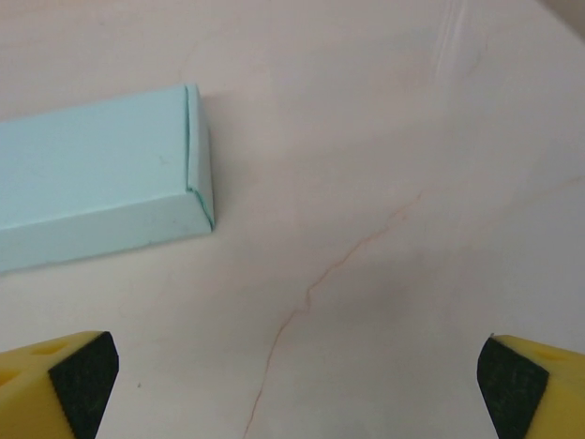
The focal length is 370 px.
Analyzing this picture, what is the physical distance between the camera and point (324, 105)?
0.985ft

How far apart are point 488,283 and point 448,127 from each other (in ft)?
0.409

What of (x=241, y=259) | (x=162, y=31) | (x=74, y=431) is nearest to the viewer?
(x=74, y=431)

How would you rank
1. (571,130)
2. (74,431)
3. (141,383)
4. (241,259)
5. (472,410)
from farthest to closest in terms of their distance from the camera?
(571,130) → (241,259) → (141,383) → (472,410) → (74,431)

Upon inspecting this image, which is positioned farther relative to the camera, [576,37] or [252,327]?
[576,37]

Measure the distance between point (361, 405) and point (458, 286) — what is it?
86 millimetres

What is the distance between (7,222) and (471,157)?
0.298 m

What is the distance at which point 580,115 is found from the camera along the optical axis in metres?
0.268

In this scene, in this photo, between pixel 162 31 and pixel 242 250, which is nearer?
pixel 242 250

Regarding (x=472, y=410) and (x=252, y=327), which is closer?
(x=472, y=410)

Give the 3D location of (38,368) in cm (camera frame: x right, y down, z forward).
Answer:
(-4.9, 2.9, 7.1)

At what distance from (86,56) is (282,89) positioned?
0.220 meters

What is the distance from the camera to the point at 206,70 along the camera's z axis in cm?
34.2

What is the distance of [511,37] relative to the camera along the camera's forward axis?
0.323m

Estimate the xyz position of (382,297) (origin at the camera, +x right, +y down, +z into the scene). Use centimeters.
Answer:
(5.1, 4.5, 21.0)

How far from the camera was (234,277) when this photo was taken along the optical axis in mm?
227

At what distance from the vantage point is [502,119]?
273 millimetres

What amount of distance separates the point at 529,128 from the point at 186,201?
0.809 ft

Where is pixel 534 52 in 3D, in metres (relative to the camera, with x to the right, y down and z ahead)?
(0.205, -0.142, 0.310)

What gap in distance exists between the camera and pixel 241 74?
1.093ft

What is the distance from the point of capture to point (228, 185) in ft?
0.873

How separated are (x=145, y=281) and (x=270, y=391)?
4.08 inches

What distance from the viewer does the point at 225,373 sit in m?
0.197
